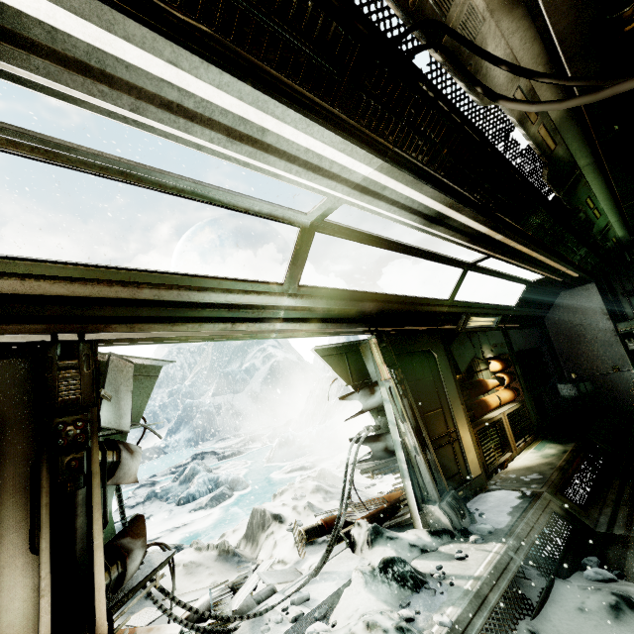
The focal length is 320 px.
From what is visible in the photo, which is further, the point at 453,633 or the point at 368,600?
the point at 368,600

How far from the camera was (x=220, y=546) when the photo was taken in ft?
18.4

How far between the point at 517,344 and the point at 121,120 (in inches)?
381

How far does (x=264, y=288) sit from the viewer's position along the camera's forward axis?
3.10 meters

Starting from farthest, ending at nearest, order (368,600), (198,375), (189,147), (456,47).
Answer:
(198,375), (368,600), (456,47), (189,147)

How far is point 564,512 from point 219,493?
1143 cm

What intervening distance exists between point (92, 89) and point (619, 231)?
10.2m

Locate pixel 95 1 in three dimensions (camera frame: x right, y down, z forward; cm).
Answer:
(-85, -121, 121)

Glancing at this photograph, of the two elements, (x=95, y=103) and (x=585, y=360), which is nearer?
(x=95, y=103)

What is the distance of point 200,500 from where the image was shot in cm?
1194

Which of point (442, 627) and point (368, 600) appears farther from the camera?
point (368, 600)

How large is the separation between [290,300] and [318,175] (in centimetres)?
134

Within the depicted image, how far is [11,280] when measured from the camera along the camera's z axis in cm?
193

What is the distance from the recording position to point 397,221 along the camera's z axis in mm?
3400

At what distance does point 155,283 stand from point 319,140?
1601 mm

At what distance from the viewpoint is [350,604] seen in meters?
2.98

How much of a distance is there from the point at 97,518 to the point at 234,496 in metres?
12.1

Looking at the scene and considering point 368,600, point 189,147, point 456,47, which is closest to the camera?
point 189,147

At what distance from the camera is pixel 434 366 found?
17.7ft

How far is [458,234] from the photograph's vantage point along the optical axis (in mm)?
4062

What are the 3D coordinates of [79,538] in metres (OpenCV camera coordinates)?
(-1.41, 1.32, 1.89)

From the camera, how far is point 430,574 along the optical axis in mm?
3256

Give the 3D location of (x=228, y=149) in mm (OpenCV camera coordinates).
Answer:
(-563, -1067, 2014)
